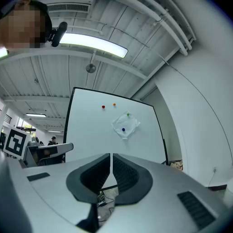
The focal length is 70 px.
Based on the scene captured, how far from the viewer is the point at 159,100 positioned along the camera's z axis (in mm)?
1758

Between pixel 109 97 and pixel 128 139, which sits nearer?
pixel 128 139

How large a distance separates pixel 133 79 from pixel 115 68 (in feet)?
2.318

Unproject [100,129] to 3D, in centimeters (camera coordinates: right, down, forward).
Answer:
(-13.0, 10.9, 54.0)

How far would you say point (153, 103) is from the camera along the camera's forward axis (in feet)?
6.429

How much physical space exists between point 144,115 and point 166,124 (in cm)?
111.8

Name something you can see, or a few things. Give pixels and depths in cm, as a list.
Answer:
- whiteboard [89, 132]: 49.3 cm

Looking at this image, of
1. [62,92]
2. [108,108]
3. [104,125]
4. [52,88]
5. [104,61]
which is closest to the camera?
[104,125]

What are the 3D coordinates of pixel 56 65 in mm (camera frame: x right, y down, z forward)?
(-1379, -1211, 1038)

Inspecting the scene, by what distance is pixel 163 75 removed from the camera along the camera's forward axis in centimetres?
144.5

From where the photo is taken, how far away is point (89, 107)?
0.579 metres

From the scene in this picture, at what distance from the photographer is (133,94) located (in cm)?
244.4

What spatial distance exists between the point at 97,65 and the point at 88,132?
1.655 meters

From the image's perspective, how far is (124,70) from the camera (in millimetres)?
1666

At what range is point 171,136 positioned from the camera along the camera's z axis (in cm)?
138.9

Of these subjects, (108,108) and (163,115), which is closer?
(108,108)

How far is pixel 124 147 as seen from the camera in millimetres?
570

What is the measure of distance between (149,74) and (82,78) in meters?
1.832
